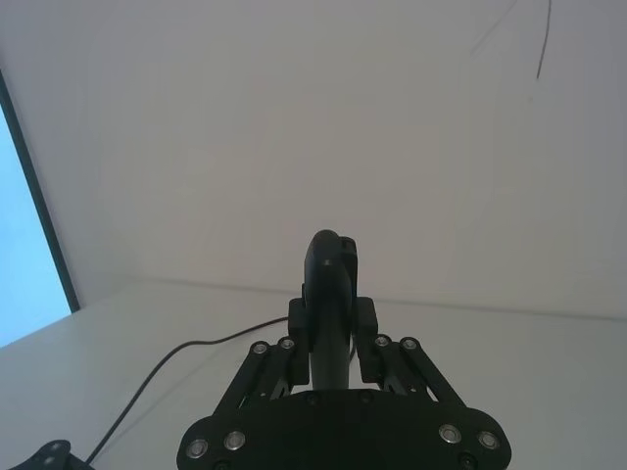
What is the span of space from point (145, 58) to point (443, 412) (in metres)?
0.674

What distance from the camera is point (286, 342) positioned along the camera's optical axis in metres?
0.151

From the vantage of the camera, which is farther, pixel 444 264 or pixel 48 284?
pixel 48 284

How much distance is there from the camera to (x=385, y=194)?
520 millimetres

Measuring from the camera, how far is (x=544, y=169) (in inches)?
16.92

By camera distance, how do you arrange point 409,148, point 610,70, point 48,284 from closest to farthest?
point 610,70, point 409,148, point 48,284

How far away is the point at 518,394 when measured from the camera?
387 millimetres

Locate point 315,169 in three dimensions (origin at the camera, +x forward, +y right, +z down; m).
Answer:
(0.549, 0.006, -0.093)

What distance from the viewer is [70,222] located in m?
0.888

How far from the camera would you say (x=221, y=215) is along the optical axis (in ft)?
2.168

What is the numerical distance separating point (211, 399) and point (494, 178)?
42.9cm

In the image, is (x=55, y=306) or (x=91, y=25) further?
(x=55, y=306)

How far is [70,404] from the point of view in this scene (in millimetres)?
487

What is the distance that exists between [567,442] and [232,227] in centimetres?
52.5

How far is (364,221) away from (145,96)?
1.377ft

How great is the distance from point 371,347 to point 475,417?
5.1 cm

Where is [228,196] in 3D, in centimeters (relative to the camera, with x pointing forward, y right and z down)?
(63.6, -13.6, -6.4)

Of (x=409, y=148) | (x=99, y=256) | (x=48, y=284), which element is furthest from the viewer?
(x=48, y=284)

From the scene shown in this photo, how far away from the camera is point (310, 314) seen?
15.7cm

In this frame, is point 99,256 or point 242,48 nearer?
point 242,48

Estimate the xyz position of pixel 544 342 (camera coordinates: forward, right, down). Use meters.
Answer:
(0.445, 0.271, 0.124)

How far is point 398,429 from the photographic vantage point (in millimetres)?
102

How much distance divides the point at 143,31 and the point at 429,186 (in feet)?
1.620
